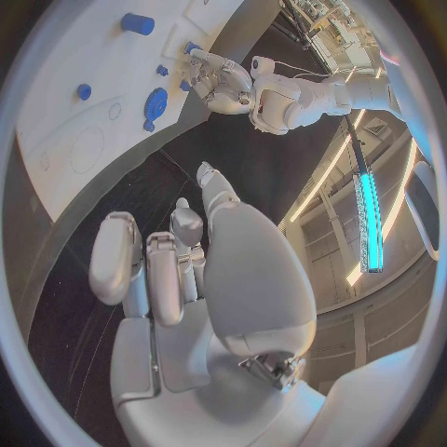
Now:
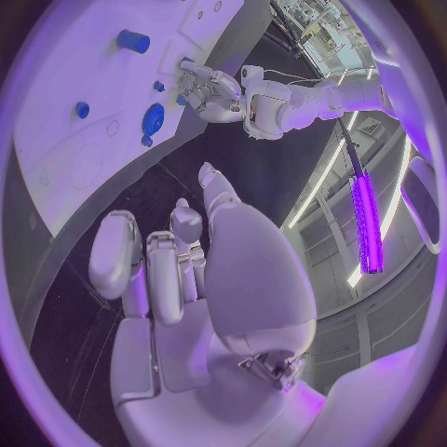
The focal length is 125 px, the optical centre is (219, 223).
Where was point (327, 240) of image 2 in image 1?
[328, 237]
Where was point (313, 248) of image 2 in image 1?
[314, 243]
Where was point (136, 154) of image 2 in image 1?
[138, 139]
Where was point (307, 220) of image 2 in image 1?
[309, 215]
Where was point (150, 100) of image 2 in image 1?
[153, 84]
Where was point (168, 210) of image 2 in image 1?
[169, 200]
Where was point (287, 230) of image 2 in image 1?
[288, 224]
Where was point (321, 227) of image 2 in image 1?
[323, 223]
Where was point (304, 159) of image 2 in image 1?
[309, 153]
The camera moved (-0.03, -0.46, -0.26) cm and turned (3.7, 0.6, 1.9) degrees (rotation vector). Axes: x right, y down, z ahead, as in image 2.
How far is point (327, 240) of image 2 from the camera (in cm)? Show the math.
Match in image 1: (328, 237)
Lens distortion: too large to triangulate
Estimated depth ≈ 205.5 cm
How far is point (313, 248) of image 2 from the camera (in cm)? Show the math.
Match in image 1: (314, 243)
Lens distortion: too large to triangulate
Estimated depth ≈ 226.5 cm
